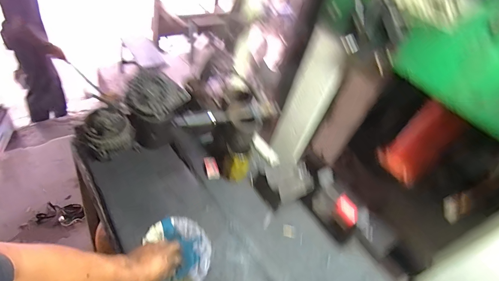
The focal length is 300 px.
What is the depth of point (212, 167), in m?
0.94
